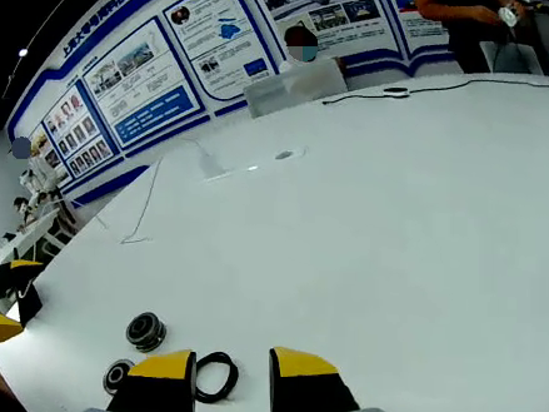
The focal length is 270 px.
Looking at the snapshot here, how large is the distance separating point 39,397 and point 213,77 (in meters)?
2.418

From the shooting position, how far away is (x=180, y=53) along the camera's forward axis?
1.996 meters

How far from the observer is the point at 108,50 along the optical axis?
6.443ft

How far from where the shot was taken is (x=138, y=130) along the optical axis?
2.497 meters

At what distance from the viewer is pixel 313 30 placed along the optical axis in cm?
180.1

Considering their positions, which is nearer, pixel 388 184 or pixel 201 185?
pixel 388 184

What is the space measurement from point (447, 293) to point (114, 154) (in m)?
3.294

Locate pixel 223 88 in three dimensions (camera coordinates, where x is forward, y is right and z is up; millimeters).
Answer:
(2178, -424, 1062)

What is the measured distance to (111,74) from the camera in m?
2.118

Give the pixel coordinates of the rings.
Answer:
(216, 376)

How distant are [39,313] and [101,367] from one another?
314 millimetres

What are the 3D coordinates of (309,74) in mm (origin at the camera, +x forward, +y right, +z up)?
(1027, 165, 558)

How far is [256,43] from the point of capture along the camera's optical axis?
191.6cm

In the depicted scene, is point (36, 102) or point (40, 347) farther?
point (36, 102)

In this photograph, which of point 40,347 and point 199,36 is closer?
point 40,347

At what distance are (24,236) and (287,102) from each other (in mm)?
2090

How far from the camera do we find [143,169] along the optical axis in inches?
109.19

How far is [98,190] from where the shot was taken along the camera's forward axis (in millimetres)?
3027
